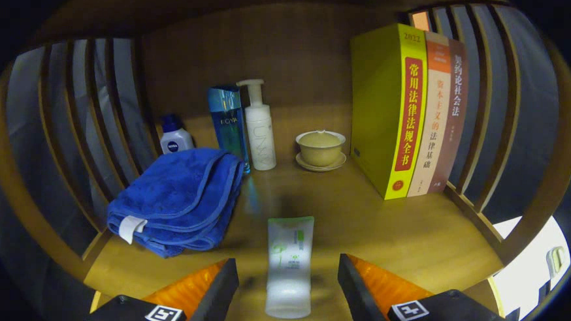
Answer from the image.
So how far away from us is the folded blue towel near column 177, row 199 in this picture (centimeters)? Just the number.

23.6

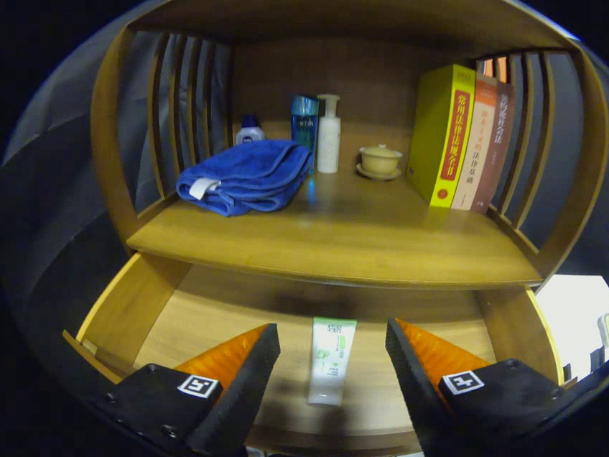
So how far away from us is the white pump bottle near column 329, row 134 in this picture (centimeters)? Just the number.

45.4

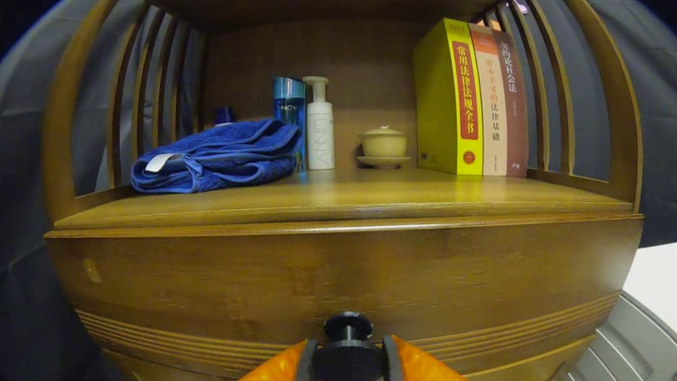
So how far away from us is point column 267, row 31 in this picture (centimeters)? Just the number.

49.6

